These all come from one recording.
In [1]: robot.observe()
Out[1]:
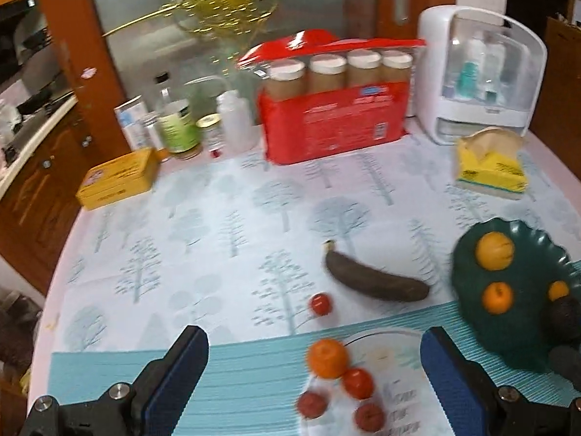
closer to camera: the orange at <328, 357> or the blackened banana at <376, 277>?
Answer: the orange
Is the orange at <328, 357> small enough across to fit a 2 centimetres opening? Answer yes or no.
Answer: no
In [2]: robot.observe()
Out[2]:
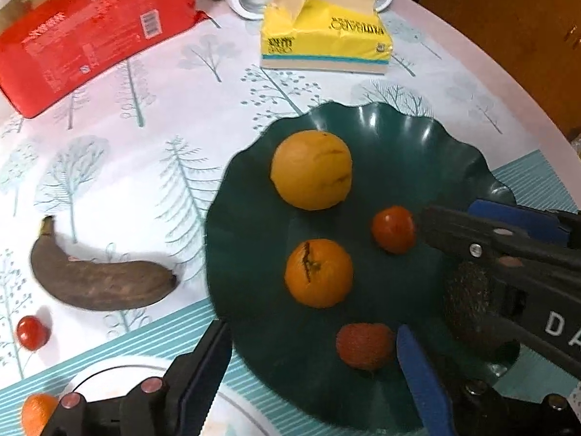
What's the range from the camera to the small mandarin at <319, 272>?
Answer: approx. 15.7 centimetres
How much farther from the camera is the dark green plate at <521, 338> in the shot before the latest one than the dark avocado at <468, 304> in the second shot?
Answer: 14.6 centimetres
